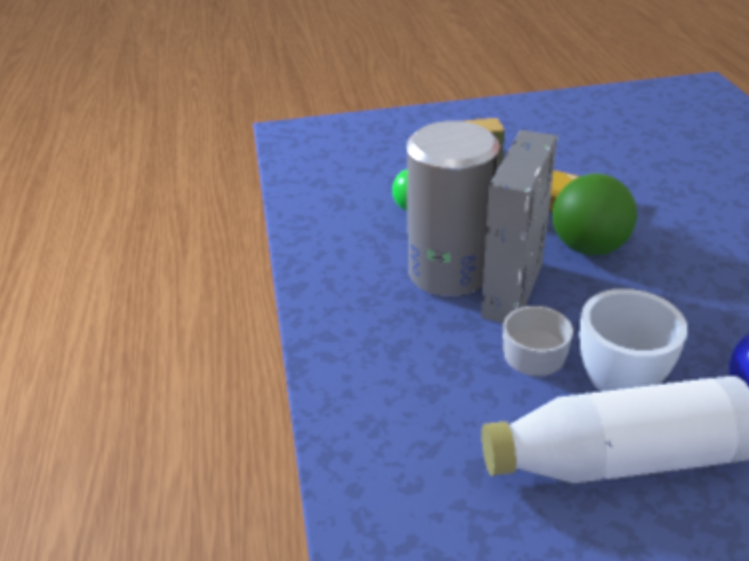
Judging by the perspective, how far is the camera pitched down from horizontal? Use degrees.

38

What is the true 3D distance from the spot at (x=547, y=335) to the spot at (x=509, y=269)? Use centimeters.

5.7

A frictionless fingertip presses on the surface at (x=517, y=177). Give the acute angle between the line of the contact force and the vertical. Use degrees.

0

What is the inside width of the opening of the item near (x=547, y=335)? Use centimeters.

4.4

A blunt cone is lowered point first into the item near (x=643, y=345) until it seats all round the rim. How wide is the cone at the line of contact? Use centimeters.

5.6

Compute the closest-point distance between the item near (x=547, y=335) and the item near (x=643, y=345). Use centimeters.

0.7

